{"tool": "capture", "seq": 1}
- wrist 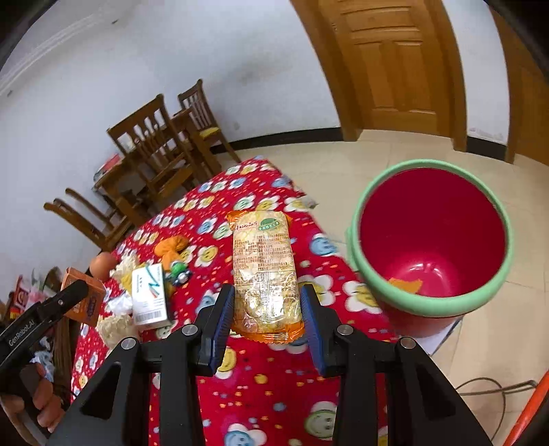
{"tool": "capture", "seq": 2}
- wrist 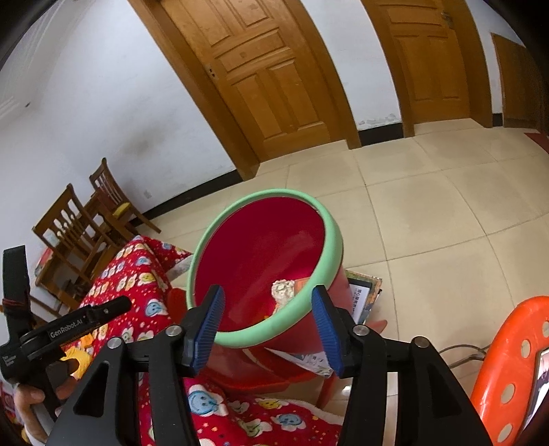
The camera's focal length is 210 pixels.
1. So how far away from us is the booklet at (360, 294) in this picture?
412 mm
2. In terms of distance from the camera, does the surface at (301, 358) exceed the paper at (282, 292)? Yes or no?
no
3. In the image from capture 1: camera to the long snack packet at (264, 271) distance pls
126 mm
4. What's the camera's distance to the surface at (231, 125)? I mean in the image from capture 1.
2062 mm
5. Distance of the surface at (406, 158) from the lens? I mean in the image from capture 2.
1053 mm
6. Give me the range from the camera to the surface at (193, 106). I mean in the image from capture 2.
1296 mm
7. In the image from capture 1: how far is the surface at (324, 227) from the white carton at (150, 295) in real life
897 mm
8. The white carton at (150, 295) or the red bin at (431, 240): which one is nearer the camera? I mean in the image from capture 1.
the white carton
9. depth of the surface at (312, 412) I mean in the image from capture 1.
115 mm
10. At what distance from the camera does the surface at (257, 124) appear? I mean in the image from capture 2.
1582 mm
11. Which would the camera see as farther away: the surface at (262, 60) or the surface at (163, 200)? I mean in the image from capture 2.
the surface at (163, 200)
